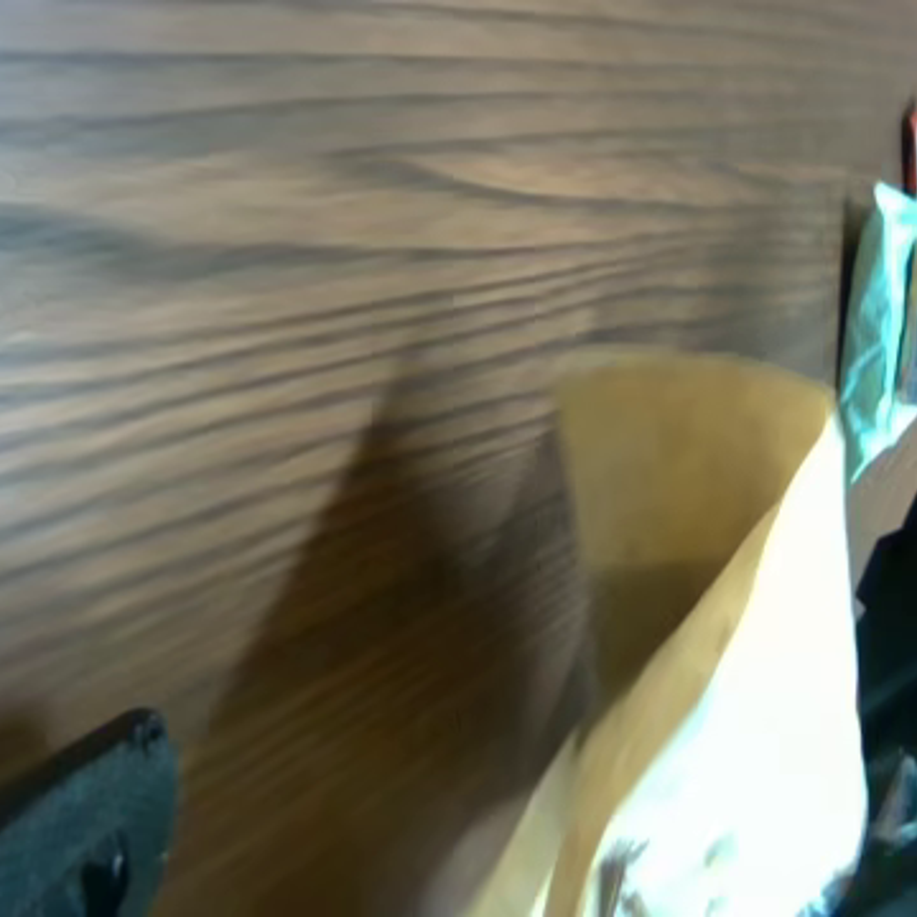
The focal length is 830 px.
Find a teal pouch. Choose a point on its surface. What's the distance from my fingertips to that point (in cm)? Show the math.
Where the fingertips would meet: at (528, 753), depth ≈ 9.5 cm
Teal pouch: at (877, 416), depth ≈ 36.9 cm
Ahead = object depth - fingertip depth = 36.9 - 9.5 = 27.4 cm
Right of the fingertips ≈ 15.3 cm
Down from the fingertips ≈ -5.4 cm
Straight-line distance = √(ahead² + right² + down²) = √(27.4² + 15.3² + (-5.4)²) = 31.8 cm
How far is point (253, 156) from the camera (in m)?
0.115
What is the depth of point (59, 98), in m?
0.094
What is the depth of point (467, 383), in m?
0.161
